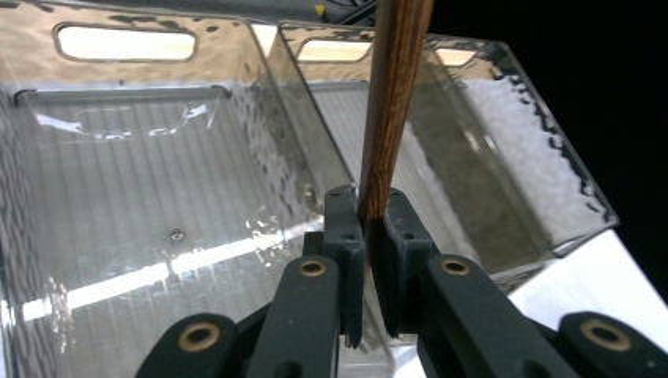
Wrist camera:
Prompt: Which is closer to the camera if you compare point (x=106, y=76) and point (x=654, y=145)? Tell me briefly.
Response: Going with point (x=106, y=76).

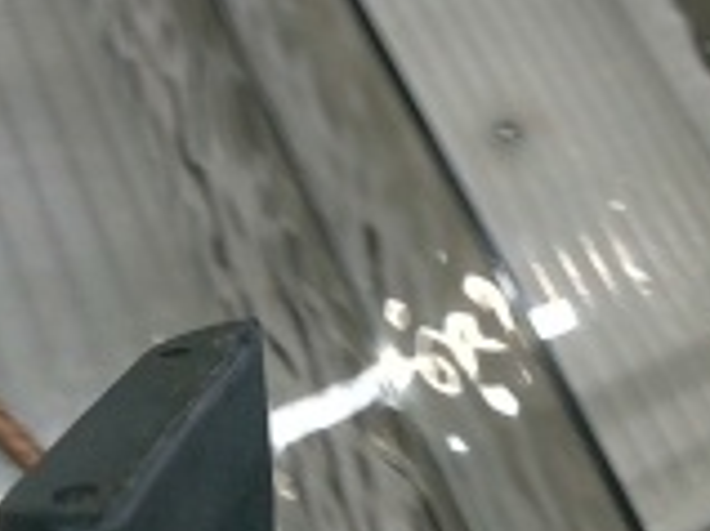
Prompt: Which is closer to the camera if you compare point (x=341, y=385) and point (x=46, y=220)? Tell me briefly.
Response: Going with point (x=341, y=385).

